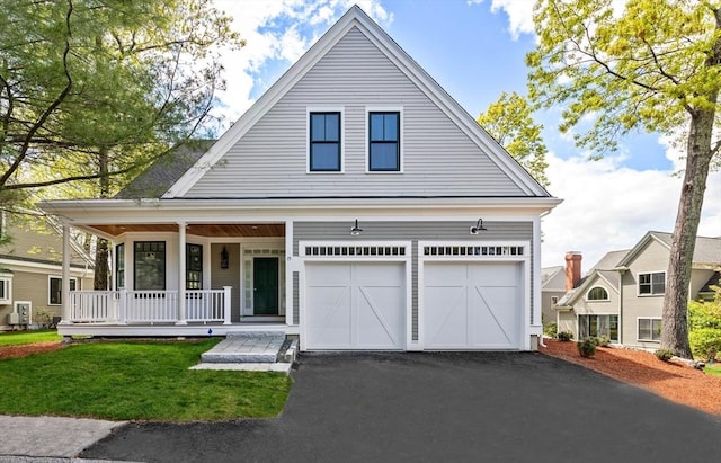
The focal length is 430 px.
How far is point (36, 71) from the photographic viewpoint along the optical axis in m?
6.68

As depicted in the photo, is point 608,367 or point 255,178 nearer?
point 608,367

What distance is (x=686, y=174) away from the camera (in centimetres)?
1159

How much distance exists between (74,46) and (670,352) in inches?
556

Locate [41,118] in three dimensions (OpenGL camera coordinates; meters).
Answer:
(-5.39, 1.90, -7.21)

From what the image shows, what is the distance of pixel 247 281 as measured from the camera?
42.1ft

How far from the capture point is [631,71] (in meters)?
12.3

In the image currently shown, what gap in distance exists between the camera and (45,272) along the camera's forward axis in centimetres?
2144

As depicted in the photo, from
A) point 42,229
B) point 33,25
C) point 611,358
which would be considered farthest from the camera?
point 42,229

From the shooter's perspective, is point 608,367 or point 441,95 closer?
point 608,367

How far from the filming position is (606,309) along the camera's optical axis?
2722 cm

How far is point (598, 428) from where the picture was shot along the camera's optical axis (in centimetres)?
556

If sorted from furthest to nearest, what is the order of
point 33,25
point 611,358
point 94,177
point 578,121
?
point 578,121, point 611,358, point 94,177, point 33,25

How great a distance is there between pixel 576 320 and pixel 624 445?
2823 cm

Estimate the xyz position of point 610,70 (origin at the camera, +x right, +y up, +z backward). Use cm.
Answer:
(744, 480, -1273)

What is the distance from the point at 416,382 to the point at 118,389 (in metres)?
4.74

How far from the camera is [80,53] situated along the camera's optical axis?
6.95 metres

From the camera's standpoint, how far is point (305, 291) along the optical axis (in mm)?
10289

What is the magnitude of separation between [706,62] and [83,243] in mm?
30394

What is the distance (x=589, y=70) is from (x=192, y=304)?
13.5 meters

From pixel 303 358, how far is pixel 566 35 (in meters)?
12.4

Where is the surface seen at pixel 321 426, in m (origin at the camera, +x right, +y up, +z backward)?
(-0.50, -2.50, -5.47)

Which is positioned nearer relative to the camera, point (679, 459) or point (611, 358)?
point (679, 459)
